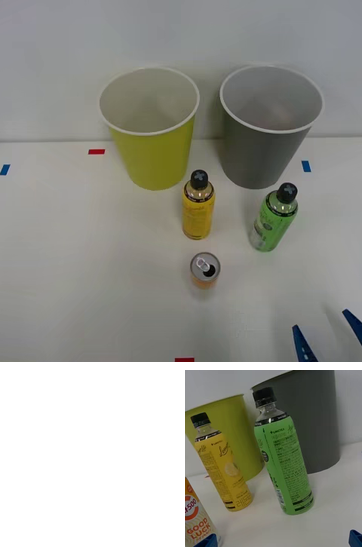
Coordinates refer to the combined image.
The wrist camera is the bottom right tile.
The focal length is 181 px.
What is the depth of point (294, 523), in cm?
30.1
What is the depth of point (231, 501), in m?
0.384
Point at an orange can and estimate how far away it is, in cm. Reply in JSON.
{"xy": [190, 514], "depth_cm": 25.6}
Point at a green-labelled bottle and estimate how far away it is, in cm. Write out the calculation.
Pixel: (284, 459)
Endpoints: (264, 399), (301, 513)
Size in pixels = sqrt((301 - 264)**2 + (513 - 399)**2) = 120 px
Actual size ~ 19.3 cm
Depth = focal length * actual size / size in pixels = 181 * 19.3 / 120 = 29.1 cm
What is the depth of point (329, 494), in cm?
34.8
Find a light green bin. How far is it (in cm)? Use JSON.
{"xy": [236, 436], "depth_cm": 48.3}
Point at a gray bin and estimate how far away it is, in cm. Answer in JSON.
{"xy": [307, 416], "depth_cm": 38.5}
